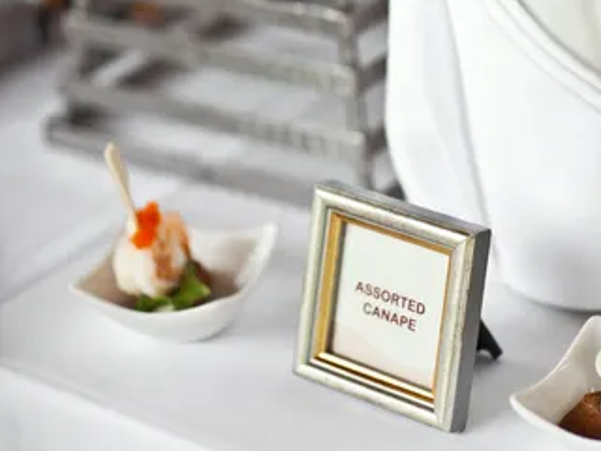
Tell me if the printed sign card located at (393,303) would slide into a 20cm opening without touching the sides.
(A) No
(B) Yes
B
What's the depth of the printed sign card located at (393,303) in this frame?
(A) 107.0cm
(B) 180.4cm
A
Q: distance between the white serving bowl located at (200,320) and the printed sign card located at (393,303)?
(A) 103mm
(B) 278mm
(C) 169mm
A
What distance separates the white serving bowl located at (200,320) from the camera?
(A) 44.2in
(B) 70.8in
A
